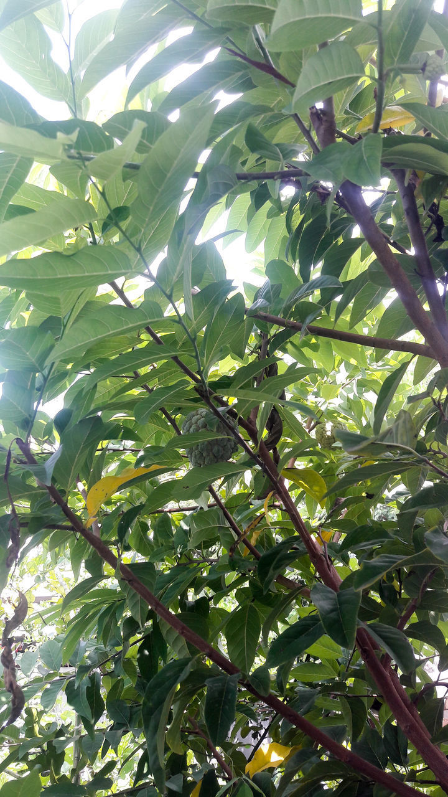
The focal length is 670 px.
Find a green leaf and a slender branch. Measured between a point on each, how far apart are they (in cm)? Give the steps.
Green leaf: pixel (167, 178), depth ~ 61.5 cm
Slender branch: pixel (349, 336), depth ~ 85.2 cm
Difference in the image plane ~ 24.6 cm
Depth difference = 85.2 - 61.5 = 23.7 cm
Total distance = sqrt(difference in the image plane**2 + depth difference**2) = sqrt(24.6**2 + 23.7**2) = 34.2 cm
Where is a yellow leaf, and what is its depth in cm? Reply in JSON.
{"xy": [112, 486], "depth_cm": 91.1}
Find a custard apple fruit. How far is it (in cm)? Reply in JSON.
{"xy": [209, 446], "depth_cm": 98.2}
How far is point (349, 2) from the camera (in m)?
0.629
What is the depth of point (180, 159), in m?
0.600
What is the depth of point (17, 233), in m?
0.582
